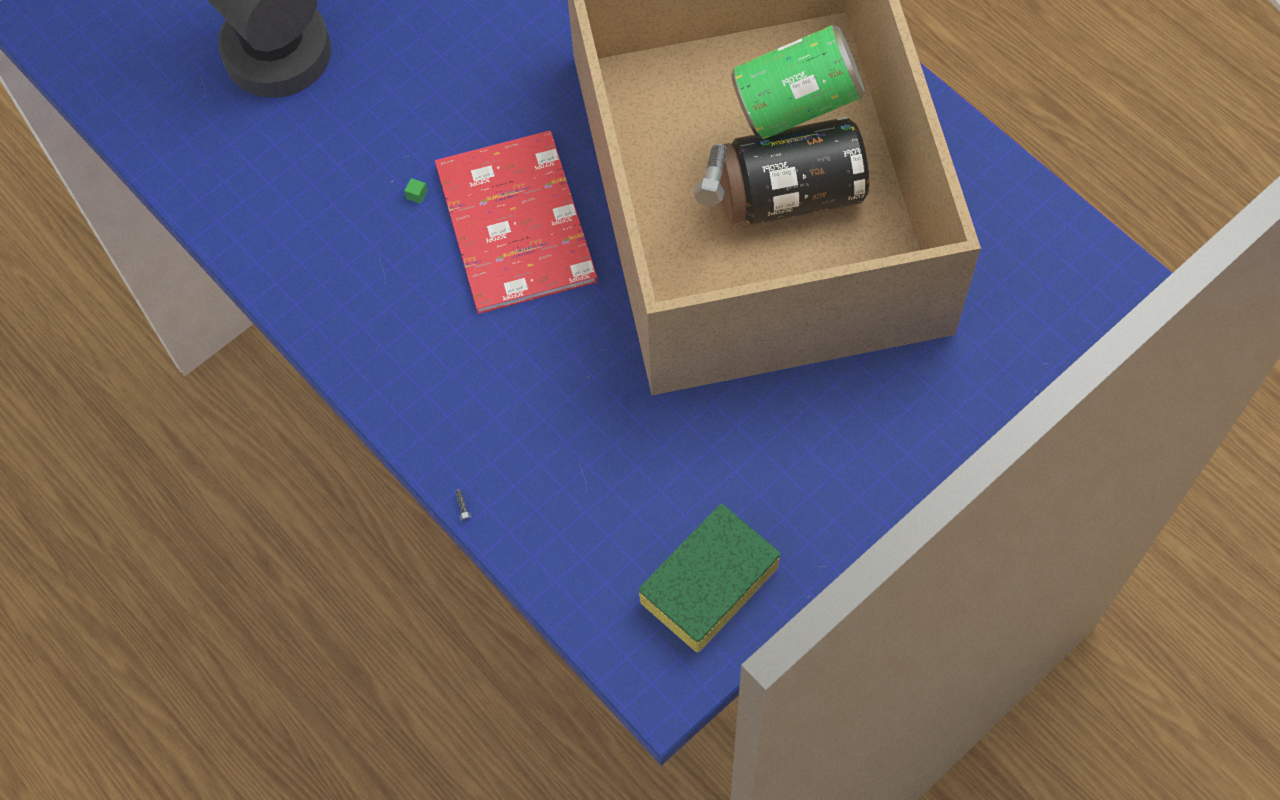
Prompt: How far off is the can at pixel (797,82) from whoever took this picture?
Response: Along the camera's viewing axis, the can at pixel (797,82) is 1.66 metres out.

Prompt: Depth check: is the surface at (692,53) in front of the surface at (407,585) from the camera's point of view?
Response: yes

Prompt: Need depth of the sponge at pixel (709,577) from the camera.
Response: The depth of the sponge at pixel (709,577) is 1.59 metres.

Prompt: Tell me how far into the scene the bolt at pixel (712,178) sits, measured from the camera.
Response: The range from the camera to the bolt at pixel (712,178) is 1.68 metres.

